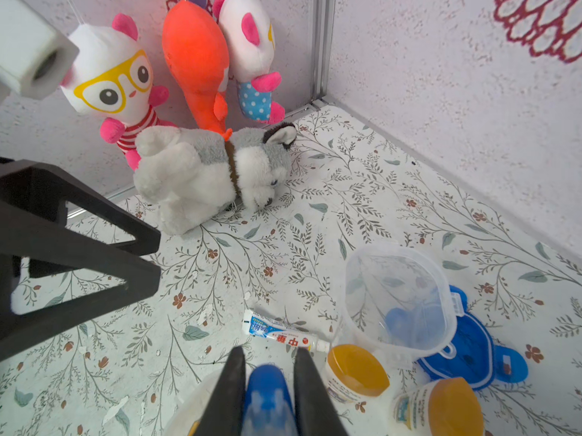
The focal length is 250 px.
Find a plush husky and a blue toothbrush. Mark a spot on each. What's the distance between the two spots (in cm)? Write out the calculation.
Plush husky: at (209, 175), depth ~ 35.6 cm
Blue toothbrush: at (267, 393), depth ~ 7.2 cm
Offset across the image ~ 13.5 cm
Depth offset = 35.6 - 7.2 = 28.4 cm
Straight-line distance = sqrt(offset across the image**2 + depth offset**2) = sqrt(13.5**2 + 28.4**2) = 31.4 cm
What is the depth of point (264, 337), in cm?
30.7
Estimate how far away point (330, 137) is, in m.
0.52
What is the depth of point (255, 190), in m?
0.39
